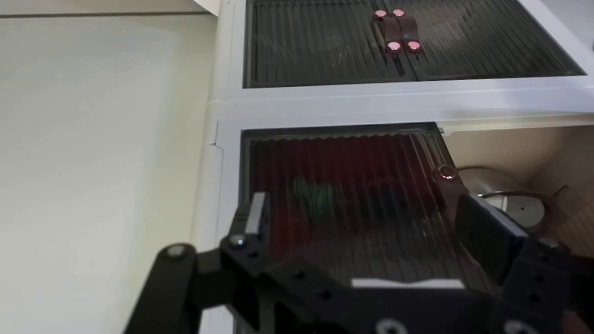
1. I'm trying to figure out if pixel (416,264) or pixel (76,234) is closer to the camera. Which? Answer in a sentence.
Pixel (416,264) is nearer.
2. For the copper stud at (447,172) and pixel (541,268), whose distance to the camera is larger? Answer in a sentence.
The copper stud at (447,172) sits farther back.
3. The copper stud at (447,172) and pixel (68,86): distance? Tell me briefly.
Looks like 85.1 centimeters.
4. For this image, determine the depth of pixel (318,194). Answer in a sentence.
The camera is 30.0 centimeters from pixel (318,194).
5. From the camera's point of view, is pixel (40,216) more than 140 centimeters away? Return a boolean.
false
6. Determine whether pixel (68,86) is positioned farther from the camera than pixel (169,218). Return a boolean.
true
